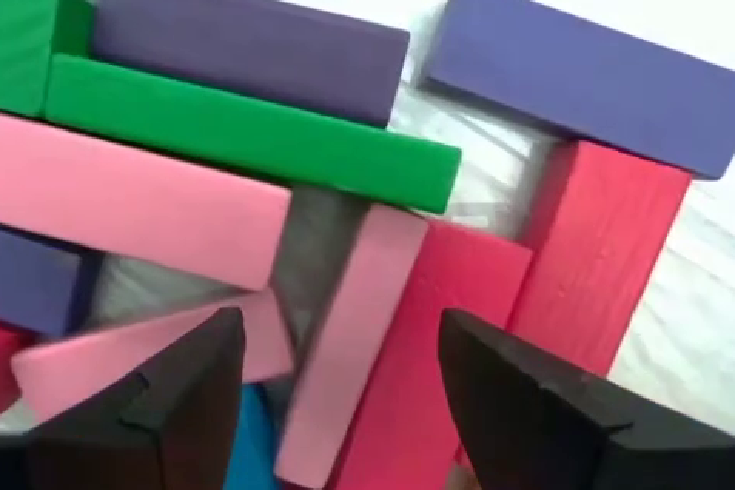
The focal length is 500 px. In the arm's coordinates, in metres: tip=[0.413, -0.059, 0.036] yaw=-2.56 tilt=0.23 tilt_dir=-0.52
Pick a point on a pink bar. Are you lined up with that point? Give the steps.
Pink bar: pixel (347, 336)
Spot straight below the gripper: (345, 313)
Error right in the picture ≈ 0.000 m
Error up in the picture ≈ -0.005 m
Picture right, in the arm's axes = (cos(yaw), sin(yaw)) = (cos(-2.56), sin(-2.56)) = (-0.836, -0.549)
Picture up, in the arm's axes = (-sin(yaw), cos(yaw)) = (0.549, -0.836)
Move = error right · picture right + error up · picture up = 0.000 · (-0.836, -0.549) + (-0.005) · (0.549, -0.836) = (-0.003, 0.004) m
New position = tip + move = (0.413, -0.059) + (-0.003, 0.004) = (0.410, -0.055) m
Distance to move = √((-0.003)² + 0.004²) = 0.005 m
Lined up (within 0.02 m)? 0.005 < 0.02, so yes
